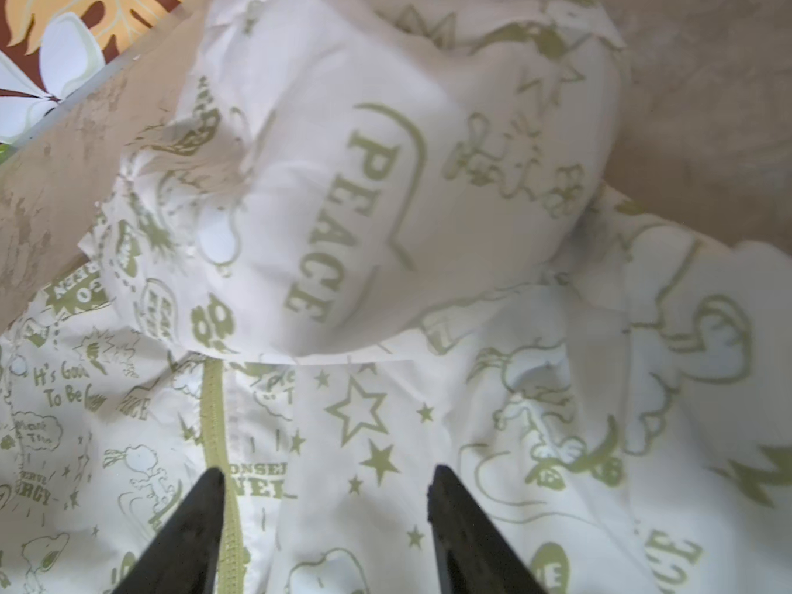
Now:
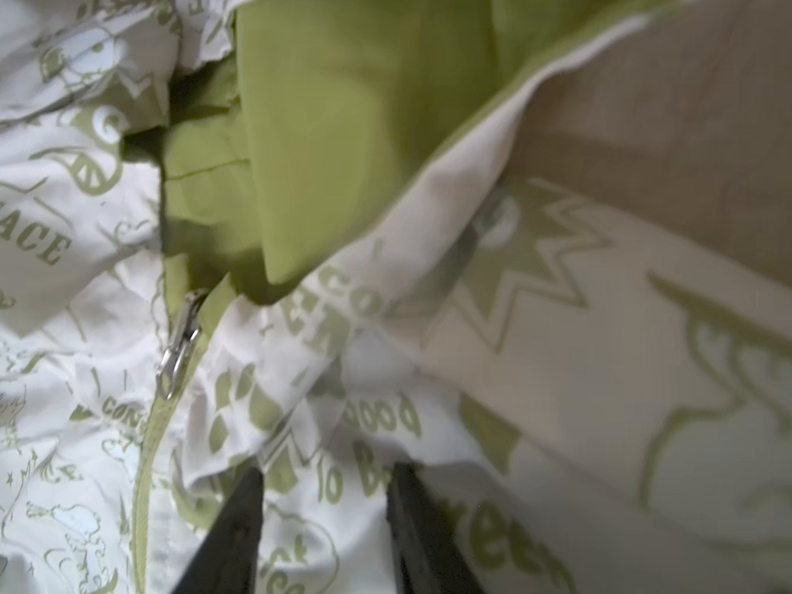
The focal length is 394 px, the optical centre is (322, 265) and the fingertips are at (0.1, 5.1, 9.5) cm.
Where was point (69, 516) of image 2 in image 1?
[135, 455]
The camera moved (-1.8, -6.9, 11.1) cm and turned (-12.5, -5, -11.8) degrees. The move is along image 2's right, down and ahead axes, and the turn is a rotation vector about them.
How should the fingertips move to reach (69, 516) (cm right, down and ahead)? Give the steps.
In image 1: (135, 455)
Lens distortion: small
With the camera's turn undone = (135, 455) rotated by (12.5, 5, 11.8) degrees = (163, 320)
Shift in y = 320 - 516 = -196 px
Pixels from centre = 320 - 265 = 55 px
Depth = (focal length × move down - pixels from centre × move ahead) / shift = (394 × (-6.9) - 55 × 11.1) / (-196) = (-2718.6 - 610.5) / (-196) = -3329.1 / (-196) = 17.0 cm
Right of the camera ≈ -11.0 cm
Down from the camera ≈ 10.1 cm
Offset = (right, down, depth) - fingertips = (-11.0, 10.1, 17.0) - (0.1, 5.1, 9.5) = (-11.1, 5.0, 7.5) cm
Is that point where the fingertips would close? no
